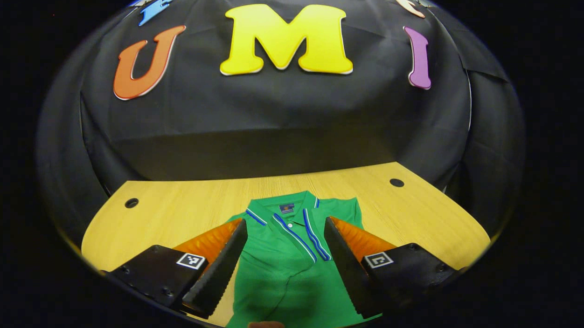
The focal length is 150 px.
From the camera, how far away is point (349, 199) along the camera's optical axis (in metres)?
0.336

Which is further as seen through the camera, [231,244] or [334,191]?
[334,191]

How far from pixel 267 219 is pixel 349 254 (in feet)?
0.775

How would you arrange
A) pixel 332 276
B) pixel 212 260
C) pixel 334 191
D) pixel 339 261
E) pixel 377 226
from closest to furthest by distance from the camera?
pixel 212 260
pixel 339 261
pixel 332 276
pixel 377 226
pixel 334 191

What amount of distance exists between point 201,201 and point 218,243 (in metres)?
0.294

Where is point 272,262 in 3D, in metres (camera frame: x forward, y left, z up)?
(0.195, 0.033, -0.185)

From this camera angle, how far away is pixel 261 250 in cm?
21.8

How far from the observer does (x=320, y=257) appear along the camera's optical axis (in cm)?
20.0

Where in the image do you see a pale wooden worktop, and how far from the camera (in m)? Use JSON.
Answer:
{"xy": [182, 210], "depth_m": 0.276}

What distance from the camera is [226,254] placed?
0.077 metres

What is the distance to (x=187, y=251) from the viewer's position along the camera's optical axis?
6.5 centimetres

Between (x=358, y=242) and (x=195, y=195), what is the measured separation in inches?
15.65

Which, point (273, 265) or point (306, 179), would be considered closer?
point (273, 265)

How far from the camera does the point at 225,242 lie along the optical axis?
0.089 meters

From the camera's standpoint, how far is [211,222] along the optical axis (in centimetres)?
26.3

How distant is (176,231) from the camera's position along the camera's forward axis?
0.218 metres

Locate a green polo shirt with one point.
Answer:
(284, 256)

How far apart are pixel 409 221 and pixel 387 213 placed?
0.066m

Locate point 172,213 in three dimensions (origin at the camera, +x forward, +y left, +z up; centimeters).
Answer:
(26.0, 29.5, -13.7)
